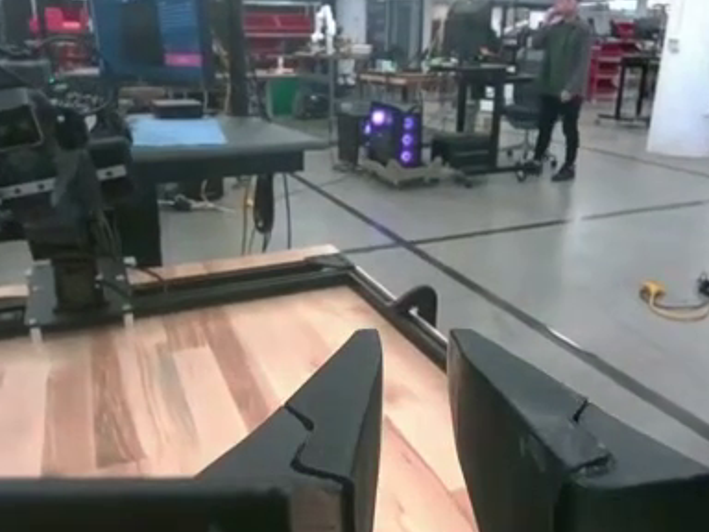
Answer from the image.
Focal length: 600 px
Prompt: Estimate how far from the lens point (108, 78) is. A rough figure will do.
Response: About 1.4 m

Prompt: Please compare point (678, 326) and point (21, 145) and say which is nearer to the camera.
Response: Point (21, 145)

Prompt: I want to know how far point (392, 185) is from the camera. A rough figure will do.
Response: About 5.0 m

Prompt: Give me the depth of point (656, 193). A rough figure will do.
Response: About 4.8 m

